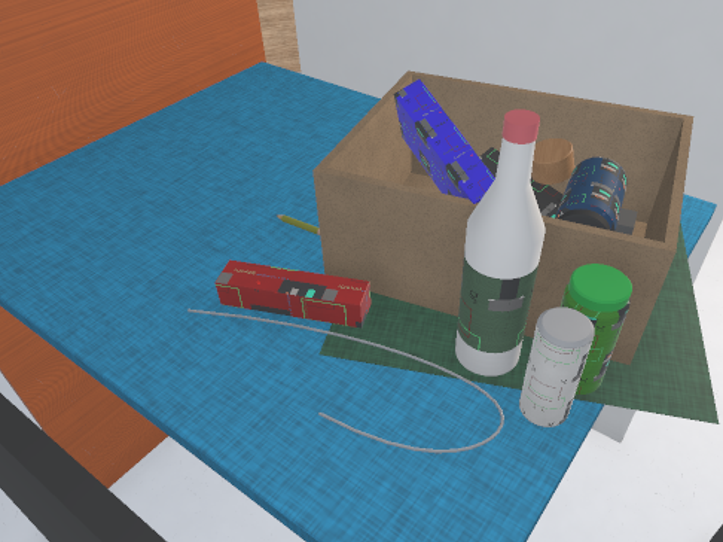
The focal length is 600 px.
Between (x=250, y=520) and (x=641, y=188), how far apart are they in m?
1.140

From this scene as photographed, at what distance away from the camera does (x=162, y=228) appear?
92.6 centimetres

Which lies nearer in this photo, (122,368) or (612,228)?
(612,228)

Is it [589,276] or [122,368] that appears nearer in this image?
[589,276]

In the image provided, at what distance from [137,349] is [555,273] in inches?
19.82

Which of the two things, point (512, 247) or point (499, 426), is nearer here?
point (512, 247)

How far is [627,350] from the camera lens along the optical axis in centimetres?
67.2

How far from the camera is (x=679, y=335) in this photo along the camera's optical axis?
71.4cm

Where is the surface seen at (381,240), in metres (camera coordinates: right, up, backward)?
(0.025, 0.037, -0.732)

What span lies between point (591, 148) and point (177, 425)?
2.154 feet

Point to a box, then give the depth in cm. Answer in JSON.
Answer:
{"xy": [295, 294], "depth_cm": 74.1}

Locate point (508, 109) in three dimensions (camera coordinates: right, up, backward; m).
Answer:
(0.212, 0.232, -0.867)

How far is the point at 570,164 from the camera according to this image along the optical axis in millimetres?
776

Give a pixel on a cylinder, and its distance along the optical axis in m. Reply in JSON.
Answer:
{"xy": [552, 161], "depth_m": 0.765}

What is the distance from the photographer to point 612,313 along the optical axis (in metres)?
0.571

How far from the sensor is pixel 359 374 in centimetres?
69.4

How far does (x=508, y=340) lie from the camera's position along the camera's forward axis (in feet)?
2.113

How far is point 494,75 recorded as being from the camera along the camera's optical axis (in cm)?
119.6

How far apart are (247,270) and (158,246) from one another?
0.192 meters

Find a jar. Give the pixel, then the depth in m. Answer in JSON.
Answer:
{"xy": [594, 194], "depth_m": 0.682}
